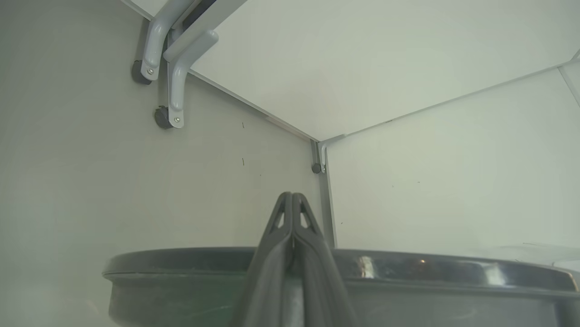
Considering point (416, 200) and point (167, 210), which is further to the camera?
point (416, 200)

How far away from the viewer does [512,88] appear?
728 millimetres

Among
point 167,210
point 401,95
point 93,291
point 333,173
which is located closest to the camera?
point 93,291

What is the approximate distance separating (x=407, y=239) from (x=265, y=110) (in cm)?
74.3

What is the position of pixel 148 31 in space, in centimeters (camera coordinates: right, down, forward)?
(-35.4, -35.3, 52.7)

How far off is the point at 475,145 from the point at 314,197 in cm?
66.0

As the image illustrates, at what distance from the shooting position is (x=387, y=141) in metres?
0.967

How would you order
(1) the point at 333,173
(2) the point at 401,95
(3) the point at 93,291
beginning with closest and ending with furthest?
(3) the point at 93,291 → (2) the point at 401,95 → (1) the point at 333,173

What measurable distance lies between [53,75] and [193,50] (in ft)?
0.928

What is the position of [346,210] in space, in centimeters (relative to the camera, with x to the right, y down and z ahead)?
(25.7, 16.8, 102.9)

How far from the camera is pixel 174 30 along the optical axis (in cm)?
55.0

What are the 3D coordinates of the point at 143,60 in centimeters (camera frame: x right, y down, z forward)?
(-34.9, -26.8, 50.8)

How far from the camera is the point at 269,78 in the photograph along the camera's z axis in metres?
0.703

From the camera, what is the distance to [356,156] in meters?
1.046

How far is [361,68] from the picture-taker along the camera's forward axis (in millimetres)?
699

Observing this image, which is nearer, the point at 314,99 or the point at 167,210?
the point at 167,210

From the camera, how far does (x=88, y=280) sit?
36.8 cm

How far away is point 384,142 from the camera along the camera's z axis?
97.4cm

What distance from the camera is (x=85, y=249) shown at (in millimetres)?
374

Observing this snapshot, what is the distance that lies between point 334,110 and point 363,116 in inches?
5.41

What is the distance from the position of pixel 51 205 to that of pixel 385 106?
996mm

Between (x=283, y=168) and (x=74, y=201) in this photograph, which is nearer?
(x=74, y=201)

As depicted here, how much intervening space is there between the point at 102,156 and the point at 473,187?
1.059 metres
